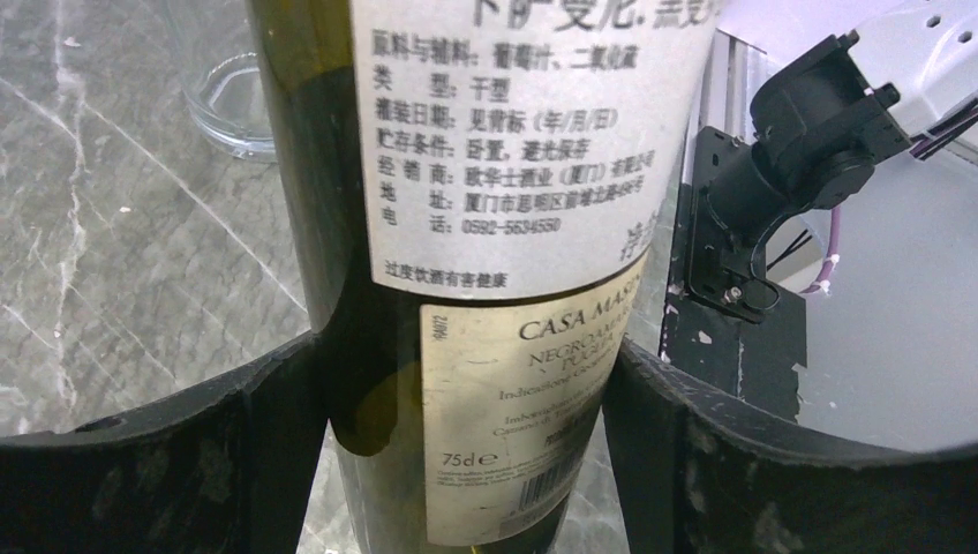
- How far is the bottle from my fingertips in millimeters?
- approx. 98 mm
